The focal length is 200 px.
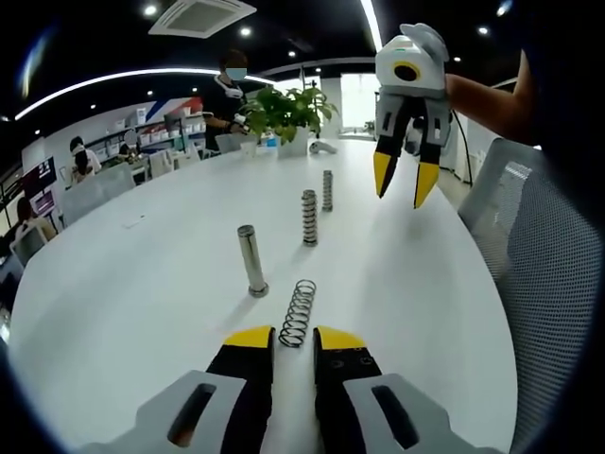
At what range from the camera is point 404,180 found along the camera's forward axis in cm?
43.4

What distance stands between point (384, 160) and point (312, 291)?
0.150 meters

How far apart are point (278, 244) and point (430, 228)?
0.657ft

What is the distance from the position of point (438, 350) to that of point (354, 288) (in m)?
0.084

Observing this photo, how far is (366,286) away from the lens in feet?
0.504

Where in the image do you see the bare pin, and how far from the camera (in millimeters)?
[249, 259], 135 millimeters

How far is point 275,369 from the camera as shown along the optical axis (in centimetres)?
9.8

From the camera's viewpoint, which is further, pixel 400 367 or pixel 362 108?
pixel 362 108

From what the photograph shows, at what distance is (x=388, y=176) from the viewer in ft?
0.620

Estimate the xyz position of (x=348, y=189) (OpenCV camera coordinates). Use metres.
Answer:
(0.095, -0.085, 0.369)

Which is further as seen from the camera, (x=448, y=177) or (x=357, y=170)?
(x=448, y=177)

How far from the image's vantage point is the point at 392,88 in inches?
6.30

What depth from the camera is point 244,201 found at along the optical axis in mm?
341

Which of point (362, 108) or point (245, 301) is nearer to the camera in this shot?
point (245, 301)

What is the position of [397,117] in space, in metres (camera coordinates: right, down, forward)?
(0.110, -0.129, 0.175)

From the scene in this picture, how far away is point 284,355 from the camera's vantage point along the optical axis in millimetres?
107

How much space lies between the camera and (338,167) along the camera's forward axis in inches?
21.41

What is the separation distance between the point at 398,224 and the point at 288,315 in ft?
0.619
